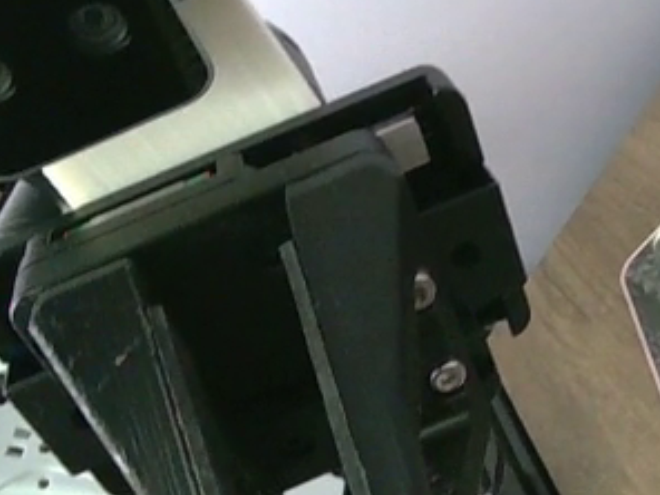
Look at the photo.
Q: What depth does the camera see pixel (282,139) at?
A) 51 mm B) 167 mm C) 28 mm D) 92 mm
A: B
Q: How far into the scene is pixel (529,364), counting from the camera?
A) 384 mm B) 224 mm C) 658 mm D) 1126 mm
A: C
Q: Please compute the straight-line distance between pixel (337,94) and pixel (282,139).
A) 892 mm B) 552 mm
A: B
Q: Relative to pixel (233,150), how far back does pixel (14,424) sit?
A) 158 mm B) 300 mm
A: B
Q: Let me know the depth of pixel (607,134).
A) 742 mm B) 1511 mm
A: A
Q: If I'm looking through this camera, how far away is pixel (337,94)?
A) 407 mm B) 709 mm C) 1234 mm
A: B
